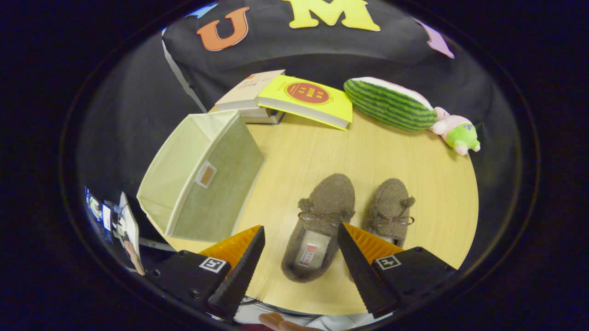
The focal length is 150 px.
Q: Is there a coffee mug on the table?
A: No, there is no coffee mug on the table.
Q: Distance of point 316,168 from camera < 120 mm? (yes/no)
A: no
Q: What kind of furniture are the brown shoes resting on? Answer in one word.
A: Table
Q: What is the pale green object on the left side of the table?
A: It is an open fabric storage bin.
